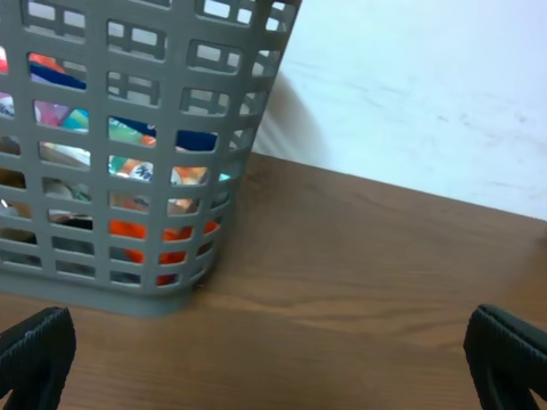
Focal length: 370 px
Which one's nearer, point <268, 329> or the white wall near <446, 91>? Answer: point <268, 329>
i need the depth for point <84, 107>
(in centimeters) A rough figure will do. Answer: 18 centimeters
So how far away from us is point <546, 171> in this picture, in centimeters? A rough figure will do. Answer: 63 centimeters
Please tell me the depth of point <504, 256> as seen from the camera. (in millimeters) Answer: 524 millimeters
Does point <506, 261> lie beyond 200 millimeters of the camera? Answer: yes
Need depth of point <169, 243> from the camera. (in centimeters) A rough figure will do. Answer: 24 centimeters
